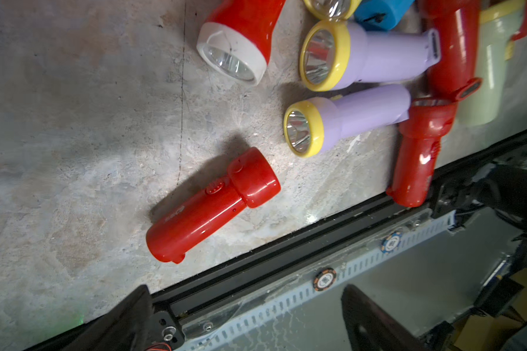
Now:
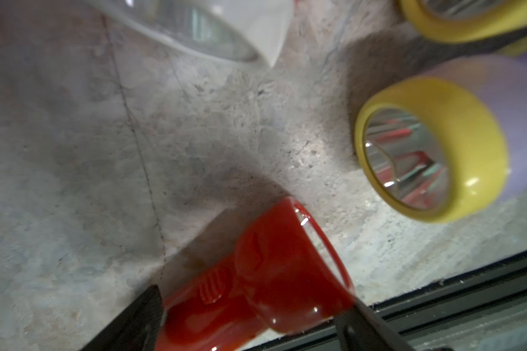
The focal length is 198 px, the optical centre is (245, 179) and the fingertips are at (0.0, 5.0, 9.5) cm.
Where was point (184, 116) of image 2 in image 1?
[208, 99]
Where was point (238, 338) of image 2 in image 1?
[225, 215]
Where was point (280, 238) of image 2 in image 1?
[251, 162]
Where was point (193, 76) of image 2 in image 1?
[217, 82]
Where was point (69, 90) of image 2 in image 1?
[156, 74]
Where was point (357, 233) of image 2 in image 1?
[283, 180]
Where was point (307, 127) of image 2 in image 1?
[263, 116]
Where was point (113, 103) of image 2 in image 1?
[176, 85]
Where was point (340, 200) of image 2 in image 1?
[276, 158]
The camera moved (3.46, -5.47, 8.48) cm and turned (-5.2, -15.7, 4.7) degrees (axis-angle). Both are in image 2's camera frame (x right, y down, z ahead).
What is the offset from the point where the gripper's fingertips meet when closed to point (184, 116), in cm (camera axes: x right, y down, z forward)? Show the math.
In image 1: (208, 99)
Lens distortion: small
Without the rotation = (208, 99) rotated by (5.2, 15.7, -4.7) degrees = (255, 80)
Disparity in x = 255 - 184 = 71 px
Pixels from centre = 255 - 245 = 10 px
Depth = (focal length * move right - pixels from centre * move ahead) / disparity = (198 * 3.46 - 10 * 8.48) / 71 = (685.08 - 84.8) / 71 = 600.28 / 71 = 8.5 cm
Right of the camera ≈ -2.6 cm
Down from the camera ≈ -2.5 cm
Offset = (right, down, depth) - fingertips = (-2.6, -2.5, 8.5) - (0.0, 5.0, 9.5) = (-2.6, -7.5, -1.0) cm
Between the fingers? no
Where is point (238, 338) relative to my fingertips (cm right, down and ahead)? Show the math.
In image 1: (225, 215)
Lens distortion: small
Without the rotation = (225, 215) rotated by (5.2, 15.7, -4.7) degrees = (282, 196)
Disparity in y = 196 - 338 = -142 px
Pixels from centre = 196 - 179 = 17 px
Depth = (focal length * move down - pixels from centre * move ahead) / disparity = (198 * (-5.47) - 17 * 8.48) / (-142) = (-1083.06 - 144.16) / (-142) = -1227.22 / (-142) = 8.6 cm
Right of the camera ≈ -0.3 cm
Down from the camera ≈ 6.5 cm
Offset = (right, down, depth) - fingertips = (-0.3, 6.5, 8.6) - (0.0, 5.0, 9.5) = (-0.3, 1.5, -0.9) cm
Between the fingers? yes
